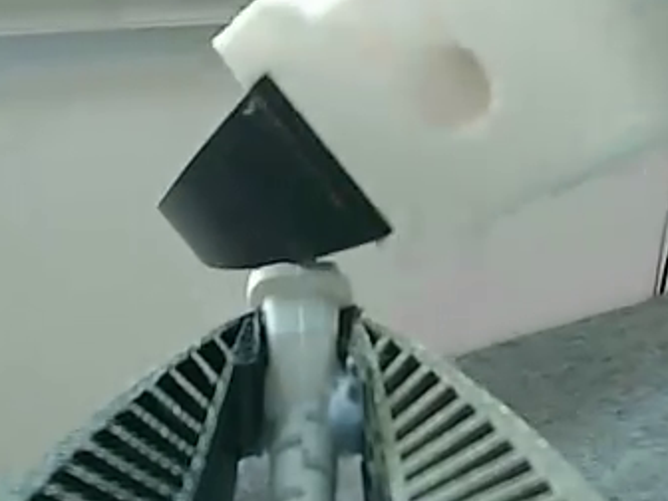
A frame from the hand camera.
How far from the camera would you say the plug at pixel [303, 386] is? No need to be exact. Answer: Approx. 13 cm
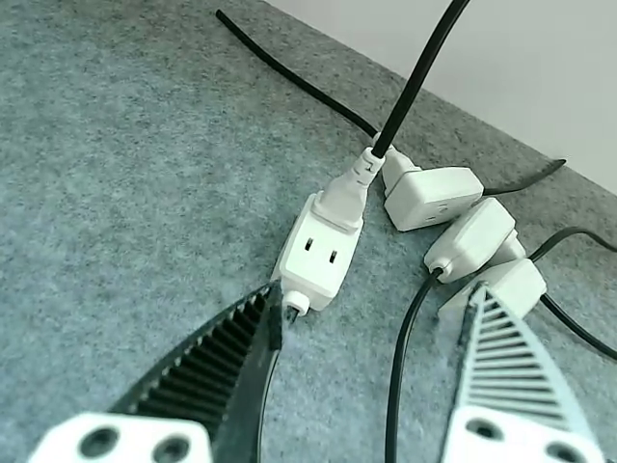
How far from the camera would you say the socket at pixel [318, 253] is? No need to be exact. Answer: Approx. 19 cm
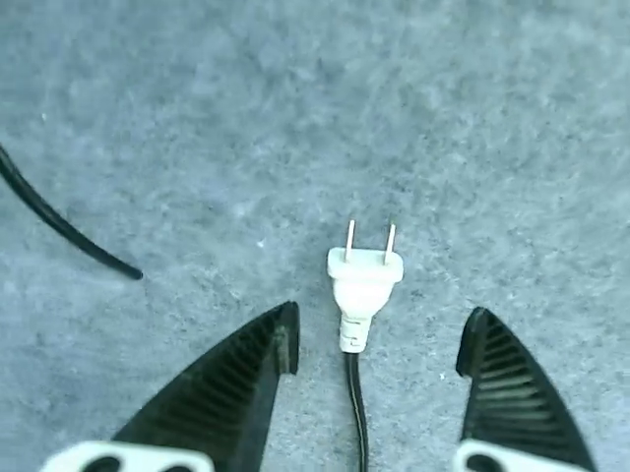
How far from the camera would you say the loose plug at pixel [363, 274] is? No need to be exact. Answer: Approx. 14 cm
